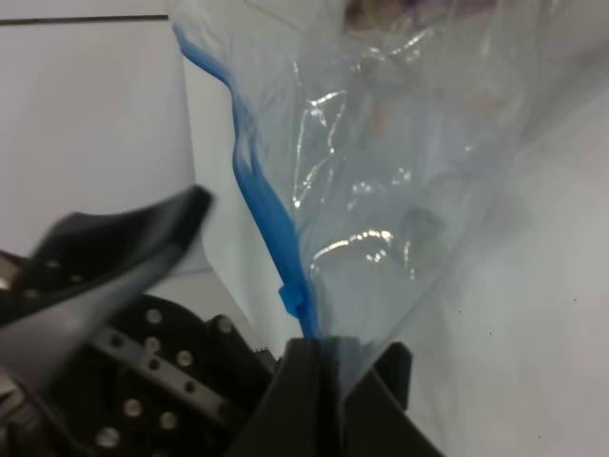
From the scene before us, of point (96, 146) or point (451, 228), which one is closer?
point (451, 228)

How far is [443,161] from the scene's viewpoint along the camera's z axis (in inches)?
10.90

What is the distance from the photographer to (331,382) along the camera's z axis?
0.326 feet

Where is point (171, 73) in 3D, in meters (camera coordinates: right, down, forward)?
(-0.177, -0.214, 0.780)

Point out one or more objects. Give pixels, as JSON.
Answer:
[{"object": "blue slider", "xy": [292, 300]}]

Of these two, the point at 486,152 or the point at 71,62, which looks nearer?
the point at 486,152

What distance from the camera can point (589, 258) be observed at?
215mm

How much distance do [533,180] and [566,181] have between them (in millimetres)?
16

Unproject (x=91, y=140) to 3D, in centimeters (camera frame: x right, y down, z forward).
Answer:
(-28.7, -12.5, 78.6)

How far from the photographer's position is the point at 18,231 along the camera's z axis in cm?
81.5

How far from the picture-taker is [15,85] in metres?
0.724

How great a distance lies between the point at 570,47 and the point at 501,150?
0.051 metres

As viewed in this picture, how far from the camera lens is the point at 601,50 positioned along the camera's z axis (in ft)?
0.646

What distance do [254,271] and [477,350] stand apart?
0.353 m

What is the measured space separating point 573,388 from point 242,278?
1.510ft

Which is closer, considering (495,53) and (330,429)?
(330,429)

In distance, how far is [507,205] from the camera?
250mm

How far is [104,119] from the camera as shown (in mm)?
779
